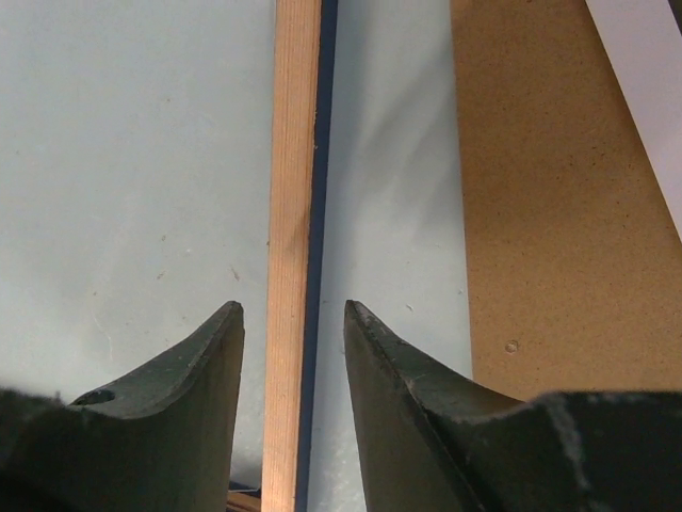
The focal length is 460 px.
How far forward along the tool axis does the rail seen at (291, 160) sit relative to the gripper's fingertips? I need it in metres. 0.045
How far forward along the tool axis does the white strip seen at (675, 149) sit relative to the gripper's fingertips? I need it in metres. 0.023
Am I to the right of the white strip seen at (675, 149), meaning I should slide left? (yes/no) no
